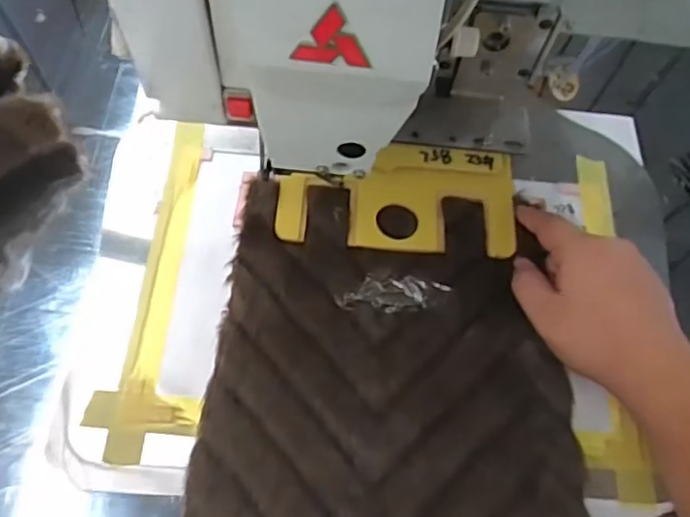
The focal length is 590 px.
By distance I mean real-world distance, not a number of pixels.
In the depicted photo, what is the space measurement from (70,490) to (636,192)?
18.71 inches

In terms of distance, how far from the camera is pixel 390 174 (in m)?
0.472

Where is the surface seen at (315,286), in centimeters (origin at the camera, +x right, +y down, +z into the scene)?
(-2.1, 1.9, 42.2)

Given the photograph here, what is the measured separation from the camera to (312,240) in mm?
438

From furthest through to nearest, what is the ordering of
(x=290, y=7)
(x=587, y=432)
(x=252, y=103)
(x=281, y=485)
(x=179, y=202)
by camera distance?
(x=179, y=202) → (x=587, y=432) → (x=281, y=485) → (x=252, y=103) → (x=290, y=7)

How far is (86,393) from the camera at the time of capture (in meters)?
0.393

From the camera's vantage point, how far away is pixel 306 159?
37.8 cm

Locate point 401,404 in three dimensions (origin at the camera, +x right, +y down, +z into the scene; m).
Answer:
(0.037, 0.095, 0.393)

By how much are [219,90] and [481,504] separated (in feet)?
0.960

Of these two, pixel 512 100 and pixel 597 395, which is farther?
pixel 512 100

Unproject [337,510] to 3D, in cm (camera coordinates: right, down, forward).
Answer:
(-0.4, 15.0, 36.4)

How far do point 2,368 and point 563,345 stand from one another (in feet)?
1.216

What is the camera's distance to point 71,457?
378 millimetres

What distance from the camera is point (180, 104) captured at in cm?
33.1

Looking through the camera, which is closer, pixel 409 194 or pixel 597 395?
pixel 597 395

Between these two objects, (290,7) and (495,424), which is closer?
(290,7)

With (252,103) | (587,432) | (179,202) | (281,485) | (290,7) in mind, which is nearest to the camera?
(290,7)

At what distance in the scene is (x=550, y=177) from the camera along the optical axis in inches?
19.45

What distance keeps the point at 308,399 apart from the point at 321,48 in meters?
0.223

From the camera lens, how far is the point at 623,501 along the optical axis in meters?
0.391

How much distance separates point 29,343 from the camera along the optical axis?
0.406 meters

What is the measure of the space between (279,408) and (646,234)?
12.85 inches

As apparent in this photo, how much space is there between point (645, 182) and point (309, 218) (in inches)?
11.33
